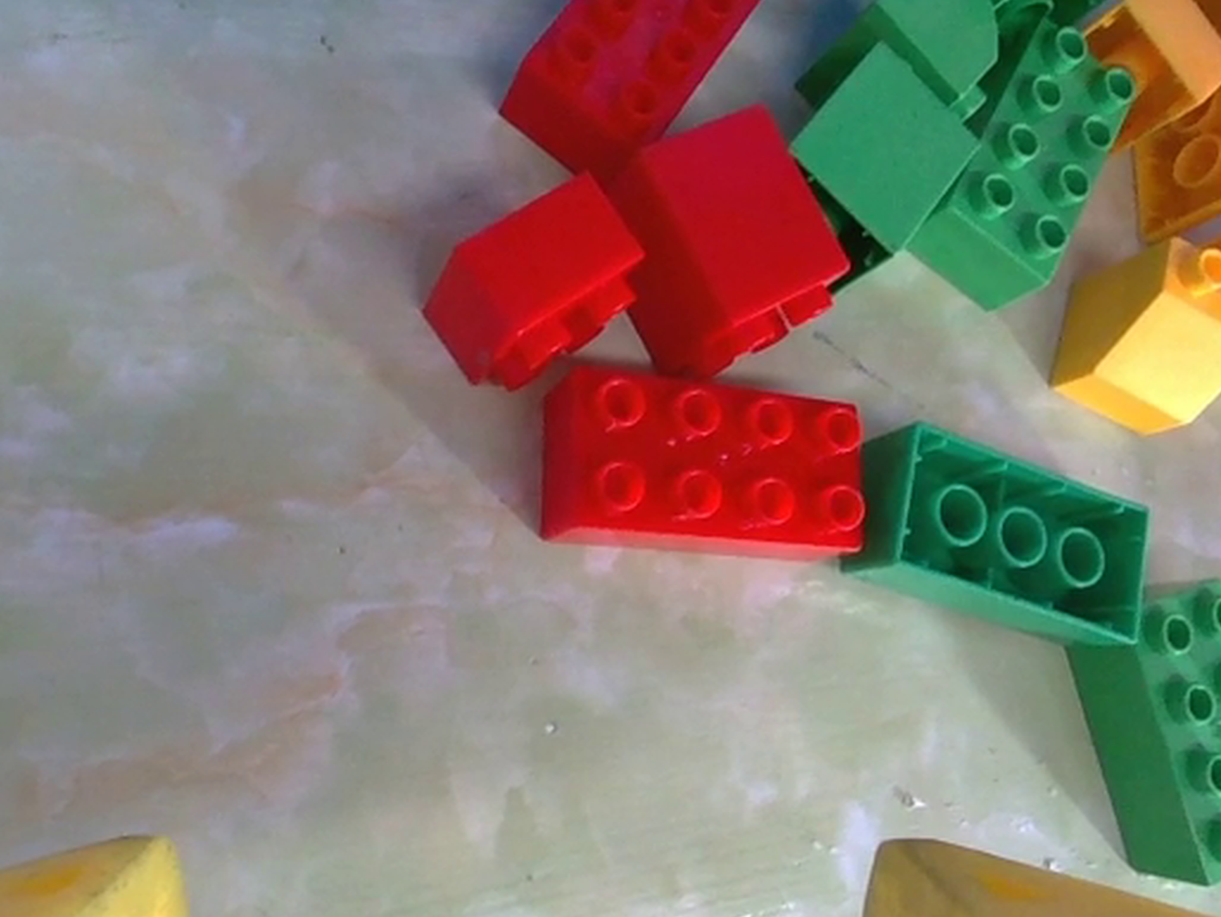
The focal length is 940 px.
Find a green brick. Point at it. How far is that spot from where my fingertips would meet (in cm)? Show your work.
Where the fingertips would meet: pixel (523, 828), depth ≈ 9.5 cm
Green brick: pixel (996, 238), depth ≈ 21.3 cm
Ahead = object depth - fingertip depth = 21.3 - 9.5 = 11.8 cm
Right of the fingertips ≈ 11.0 cm
Down from the fingertips ≈ -9.8 cm
Straight-line distance = sqrt(ahead^2 + right^2 + down^2) = sqrt(11.8^2 + 11.0^2 + (-9.8)^2) = 18.9 cm
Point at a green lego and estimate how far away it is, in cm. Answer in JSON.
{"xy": [1169, 702], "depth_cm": 20.7}
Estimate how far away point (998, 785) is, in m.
0.214
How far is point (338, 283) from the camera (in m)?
0.189
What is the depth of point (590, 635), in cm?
19.2
